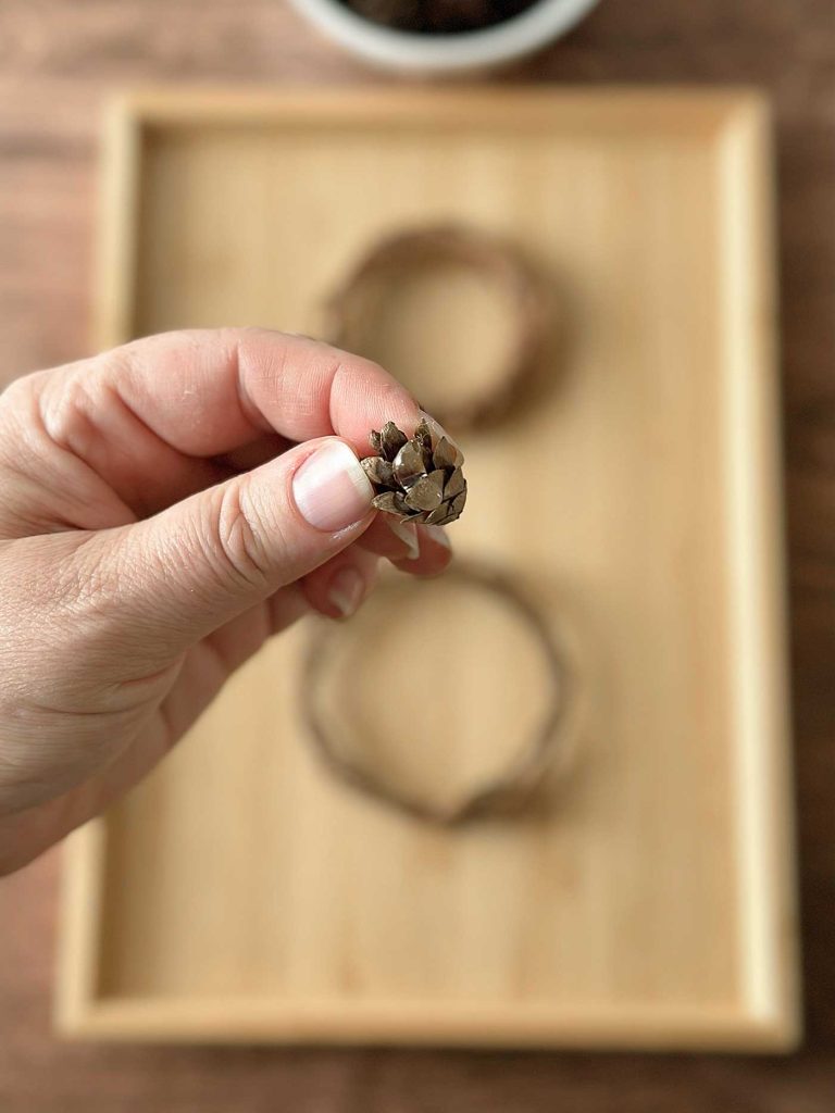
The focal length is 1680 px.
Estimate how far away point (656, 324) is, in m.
0.543
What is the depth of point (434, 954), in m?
0.514
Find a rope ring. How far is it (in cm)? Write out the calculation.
Position in the image: (483, 792)
Opposite edges: (321, 761), (565, 679)
Apparent span = √((565 − 321)² + (761 − 679)²) = 257 px
Physical span ≈ 8.0 cm
Distance = focal length × physical span / apparent span = 1680 × 8.0 / 257 = 52.3 cm
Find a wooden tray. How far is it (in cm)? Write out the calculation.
Position in the image: (586, 535)
Opposite edges: (459, 1041), (519, 94)
Apparent span = √((519 − 459)² + (1041 − 94)²) = 949 px
Physical span ≈ 29.8 cm
Distance = focal length × physical span / apparent span = 1680 × 29.8 / 949 = 52.8 cm
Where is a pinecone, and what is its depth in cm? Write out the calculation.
Position in the image: (416, 475)
Opposite edges: (372, 433), (459, 516)
Apparent span = √((459 − 372)² + (516 − 433)²) = 120 px
Physical span ≈ 2.6 cm
Distance = focal length × physical span / apparent span = 1680 × 2.6 / 120 = 36.4 cm
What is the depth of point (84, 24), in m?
0.560
